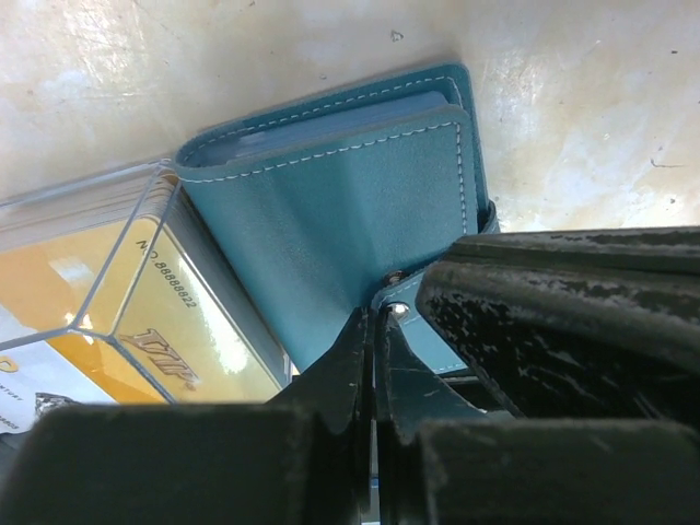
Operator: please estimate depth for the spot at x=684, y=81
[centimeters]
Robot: Close to 11.8 cm.
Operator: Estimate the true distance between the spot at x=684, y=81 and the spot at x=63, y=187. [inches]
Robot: About 6.7 in.
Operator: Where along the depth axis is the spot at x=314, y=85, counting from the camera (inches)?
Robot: I'd say 4.7 in.
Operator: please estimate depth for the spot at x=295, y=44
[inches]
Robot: I'd estimate 4.4 in.
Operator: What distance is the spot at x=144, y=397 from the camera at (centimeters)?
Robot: 16.1 cm.
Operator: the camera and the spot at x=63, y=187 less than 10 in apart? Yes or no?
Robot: yes
